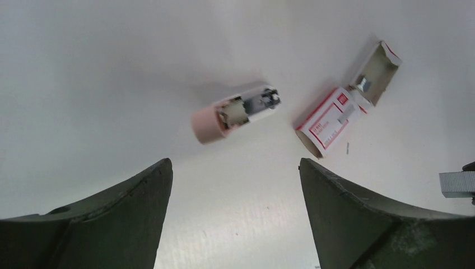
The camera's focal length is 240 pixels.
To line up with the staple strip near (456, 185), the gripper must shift right.
